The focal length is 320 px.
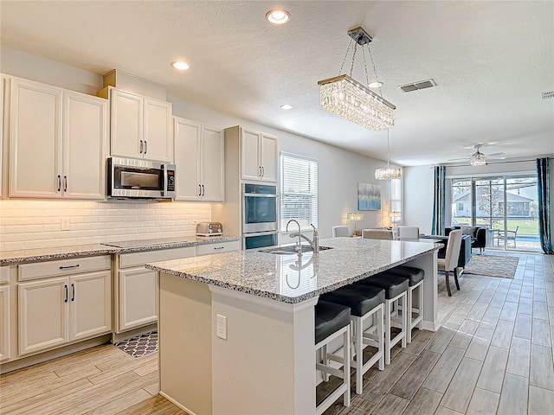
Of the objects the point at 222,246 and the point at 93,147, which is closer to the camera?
the point at 93,147

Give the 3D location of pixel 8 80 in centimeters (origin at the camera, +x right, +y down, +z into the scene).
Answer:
(-222, -105, 266)

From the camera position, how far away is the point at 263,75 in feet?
11.4

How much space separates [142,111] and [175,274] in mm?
2291

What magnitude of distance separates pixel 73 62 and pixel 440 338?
4566 mm

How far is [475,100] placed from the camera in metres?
4.29

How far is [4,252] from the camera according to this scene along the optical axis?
2.78 metres

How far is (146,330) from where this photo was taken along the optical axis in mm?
3445

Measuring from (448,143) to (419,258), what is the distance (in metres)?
4.80

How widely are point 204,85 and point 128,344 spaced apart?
9.54 feet

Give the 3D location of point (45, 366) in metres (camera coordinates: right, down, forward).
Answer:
(-1.95, 1.34, 2.71)

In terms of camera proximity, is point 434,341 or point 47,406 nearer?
point 47,406

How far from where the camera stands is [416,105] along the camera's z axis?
4512mm

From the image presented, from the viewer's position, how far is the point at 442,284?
217 inches

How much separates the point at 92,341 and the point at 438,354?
322cm

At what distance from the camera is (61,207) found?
3.24 m

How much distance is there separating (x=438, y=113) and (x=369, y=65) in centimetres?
223

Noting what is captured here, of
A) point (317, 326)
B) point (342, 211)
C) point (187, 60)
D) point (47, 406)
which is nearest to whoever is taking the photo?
point (317, 326)

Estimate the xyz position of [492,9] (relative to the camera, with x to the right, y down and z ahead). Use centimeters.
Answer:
(152, -140, 228)

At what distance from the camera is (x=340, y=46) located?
9.32ft

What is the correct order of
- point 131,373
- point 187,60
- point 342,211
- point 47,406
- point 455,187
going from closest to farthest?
point 47,406 < point 131,373 < point 187,60 < point 342,211 < point 455,187

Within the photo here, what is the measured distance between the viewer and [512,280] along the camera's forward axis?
5754mm

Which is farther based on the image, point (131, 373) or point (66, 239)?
point (66, 239)
